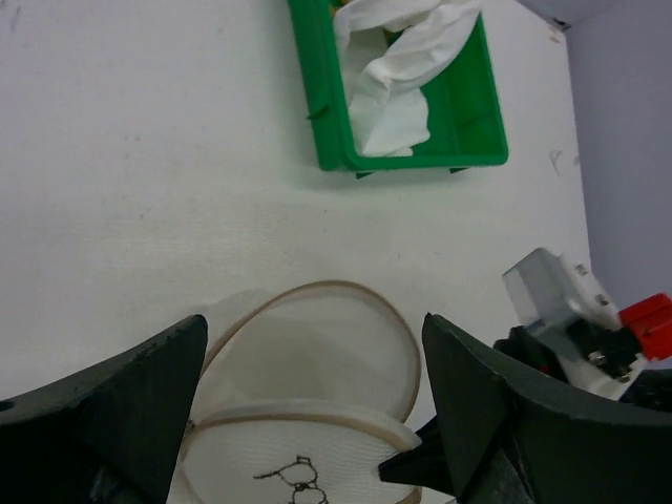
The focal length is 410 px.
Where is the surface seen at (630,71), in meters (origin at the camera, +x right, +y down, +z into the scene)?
(0.510, -0.325, 0.718)

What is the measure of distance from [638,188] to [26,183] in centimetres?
84.2

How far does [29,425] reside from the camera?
6.3 centimetres

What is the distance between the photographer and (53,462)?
0.067m

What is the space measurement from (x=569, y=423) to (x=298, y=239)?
1.056 ft

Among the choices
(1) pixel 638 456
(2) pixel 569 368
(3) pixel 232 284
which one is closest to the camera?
(1) pixel 638 456

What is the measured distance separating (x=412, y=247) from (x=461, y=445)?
353mm

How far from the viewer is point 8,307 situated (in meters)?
0.247

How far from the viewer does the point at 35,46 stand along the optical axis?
270 mm

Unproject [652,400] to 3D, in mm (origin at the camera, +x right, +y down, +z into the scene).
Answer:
(163, 76, 213)

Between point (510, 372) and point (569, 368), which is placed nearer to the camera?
point (510, 372)

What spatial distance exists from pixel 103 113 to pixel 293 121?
15.9 centimetres

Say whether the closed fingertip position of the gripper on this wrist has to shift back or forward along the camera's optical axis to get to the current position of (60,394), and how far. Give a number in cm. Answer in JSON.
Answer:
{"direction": "back", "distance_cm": 6.7}

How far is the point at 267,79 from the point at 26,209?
0.219 metres

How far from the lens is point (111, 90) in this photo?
0.968 ft

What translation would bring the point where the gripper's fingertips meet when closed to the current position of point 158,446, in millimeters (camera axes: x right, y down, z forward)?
(-41, 27, -40)

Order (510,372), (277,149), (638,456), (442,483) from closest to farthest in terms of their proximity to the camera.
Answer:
(638,456), (510,372), (442,483), (277,149)

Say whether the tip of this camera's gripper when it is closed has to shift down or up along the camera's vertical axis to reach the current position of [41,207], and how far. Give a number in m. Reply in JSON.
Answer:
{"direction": "up", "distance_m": 0.056}

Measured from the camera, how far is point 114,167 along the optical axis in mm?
290

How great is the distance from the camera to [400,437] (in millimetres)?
241

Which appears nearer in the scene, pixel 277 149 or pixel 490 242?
pixel 277 149

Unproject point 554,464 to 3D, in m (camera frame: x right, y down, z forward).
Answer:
(0.034, 0.034, 0.066)

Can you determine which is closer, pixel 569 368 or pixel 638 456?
pixel 638 456

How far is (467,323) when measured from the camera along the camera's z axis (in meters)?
0.498

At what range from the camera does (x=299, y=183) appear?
38.1 cm

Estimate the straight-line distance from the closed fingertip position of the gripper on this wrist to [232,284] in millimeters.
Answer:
200

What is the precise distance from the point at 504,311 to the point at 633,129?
0.449 meters
